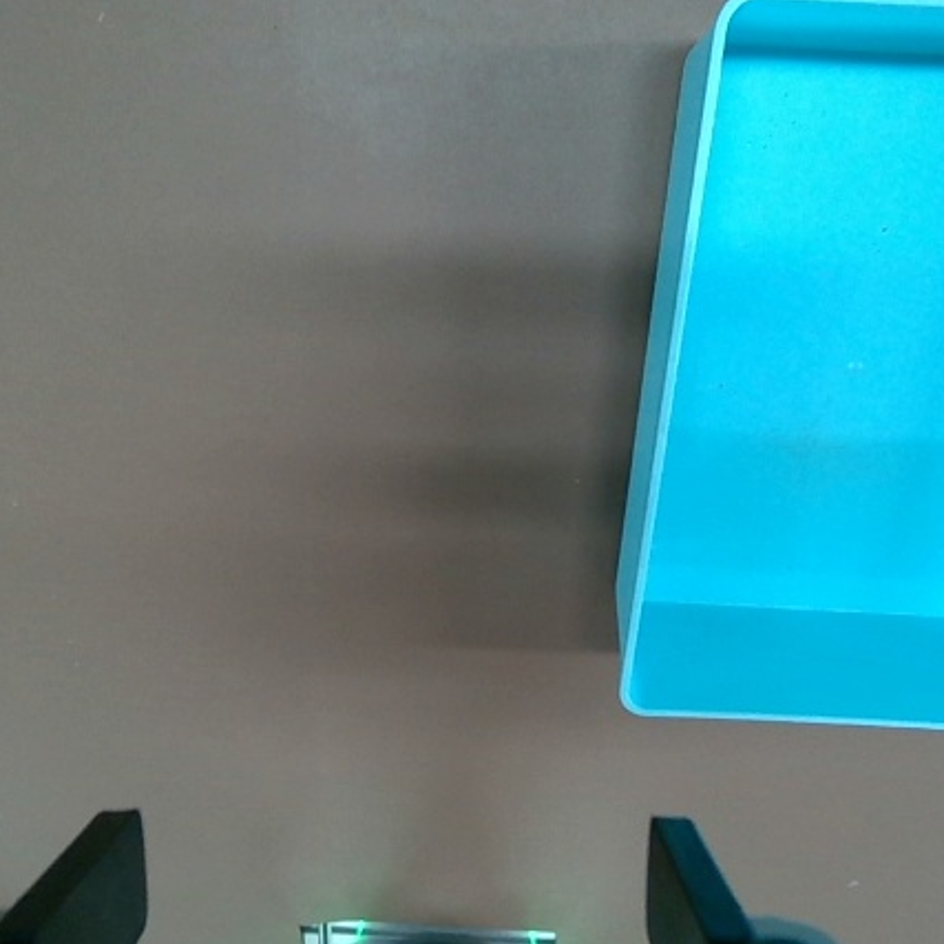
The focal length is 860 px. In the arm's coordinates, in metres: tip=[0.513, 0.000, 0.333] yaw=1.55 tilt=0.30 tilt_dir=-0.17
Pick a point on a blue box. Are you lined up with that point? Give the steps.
Blue box: pixel (894, 500)
Where the gripper would land: (461, 391)
Error right in the image ~ 0.245 m
Error up in the image ~ -0.062 m
Image right, in the arm's axes = (cos(yaw), sin(yaw)) = (cos(1.55), sin(1.55)) = (0.021, 1.000)
Image up, in the arm's axes = (-sin(yaw), cos(yaw)) = (-1.000, 0.021)
Move = error right * image right + error up * image up = 0.245 * (0.021, 1.000) + (-0.062) * (-1.000, 0.021) = (0.067, 0.244) m
New position = tip + move = (0.513, 0.000) + (0.067, 0.244) = (0.580, 0.244) m
Distance to move = sqrt(0.067**2 + 0.244**2) = 0.253 m
Lined up (within 0.02 m)? 0.253 >= 0.02, so no
